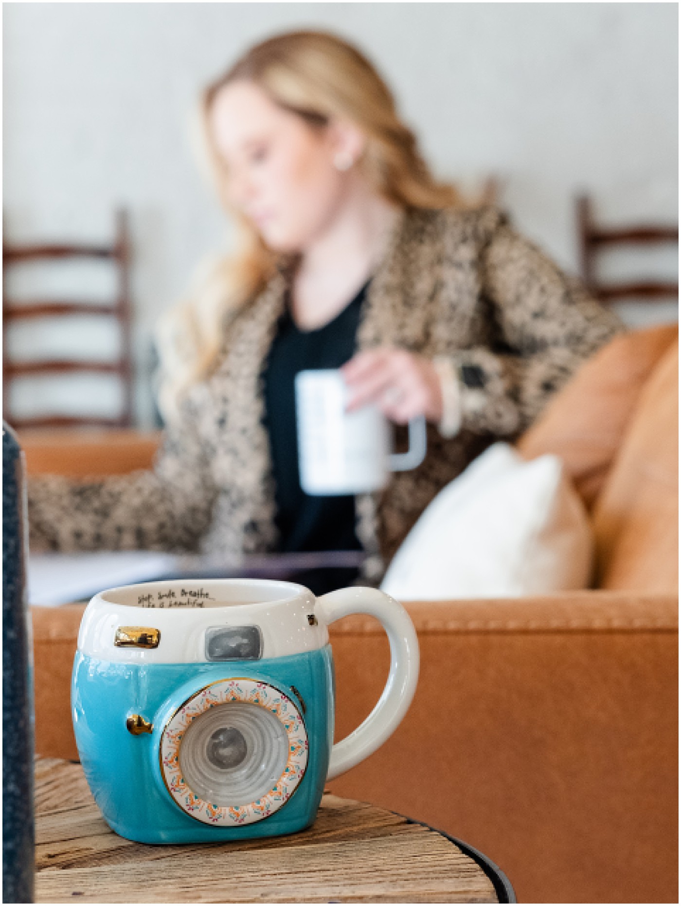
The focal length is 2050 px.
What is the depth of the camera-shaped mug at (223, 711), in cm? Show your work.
Endpoints: (71, 683), (417, 683)
Physical size ≈ 14.8 cm
Size in the image = 417 - 71 = 346 px
Depth = focal length * physical size / size in the image = 2050 * 14.8 / 346 = 87.7 cm
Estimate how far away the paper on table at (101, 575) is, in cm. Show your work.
Endpoints: (28, 571), (175, 567)
Physical size ≈ 12.8 cm
Size in the image = sqrt((175 - 28)^2 + (571 - 567)^2) = 147 px
Depth = focal length * physical size / size in the image = 2050 * 12.8 / 147 = 178.5 cm
